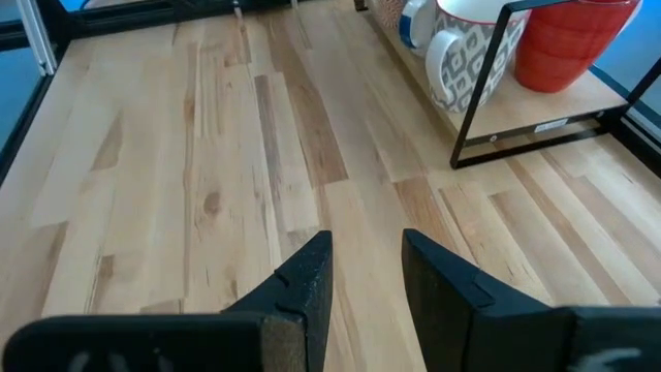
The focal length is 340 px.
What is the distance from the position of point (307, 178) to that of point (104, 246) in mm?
221

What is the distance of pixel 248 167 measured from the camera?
39.6 centimetres

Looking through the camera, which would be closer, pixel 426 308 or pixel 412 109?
pixel 426 308

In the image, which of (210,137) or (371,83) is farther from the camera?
(371,83)

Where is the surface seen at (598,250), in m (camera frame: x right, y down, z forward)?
(0.245, 0.060, 0.310)

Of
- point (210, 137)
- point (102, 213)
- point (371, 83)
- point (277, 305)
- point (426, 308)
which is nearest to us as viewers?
point (277, 305)

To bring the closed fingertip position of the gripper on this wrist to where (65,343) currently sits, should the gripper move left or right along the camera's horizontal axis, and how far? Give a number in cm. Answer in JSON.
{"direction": "left", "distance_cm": 4.0}

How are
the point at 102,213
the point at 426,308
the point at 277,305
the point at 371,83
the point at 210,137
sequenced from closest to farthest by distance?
the point at 277,305 → the point at 426,308 → the point at 102,213 → the point at 210,137 → the point at 371,83

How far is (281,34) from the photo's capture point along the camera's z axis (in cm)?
57.9

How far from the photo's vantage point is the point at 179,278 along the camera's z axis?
1.035ft

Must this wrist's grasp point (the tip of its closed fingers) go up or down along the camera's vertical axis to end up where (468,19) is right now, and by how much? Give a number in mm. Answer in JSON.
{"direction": "up", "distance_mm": 163}

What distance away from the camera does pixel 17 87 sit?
520mm

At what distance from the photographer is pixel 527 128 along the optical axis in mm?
352

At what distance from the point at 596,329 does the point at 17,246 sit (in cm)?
47.8

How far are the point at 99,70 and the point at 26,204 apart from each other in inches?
10.49

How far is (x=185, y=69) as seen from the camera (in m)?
0.53

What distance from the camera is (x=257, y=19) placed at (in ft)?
2.03

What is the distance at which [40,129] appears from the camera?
1.504 ft

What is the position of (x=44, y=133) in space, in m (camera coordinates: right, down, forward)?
(-0.398, -0.072, 0.452)

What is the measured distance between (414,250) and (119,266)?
1.111ft

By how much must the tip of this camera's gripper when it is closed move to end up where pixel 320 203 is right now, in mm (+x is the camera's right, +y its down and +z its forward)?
(-27, -1, 251)

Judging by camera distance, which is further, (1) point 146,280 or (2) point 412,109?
(2) point 412,109

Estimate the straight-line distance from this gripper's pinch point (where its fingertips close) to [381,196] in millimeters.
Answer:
255

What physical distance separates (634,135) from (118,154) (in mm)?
614

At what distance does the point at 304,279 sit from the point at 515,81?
1.360 ft

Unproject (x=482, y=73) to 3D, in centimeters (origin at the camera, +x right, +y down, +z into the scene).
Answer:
(12.3, -9.5, 28.1)

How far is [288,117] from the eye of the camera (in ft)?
1.47
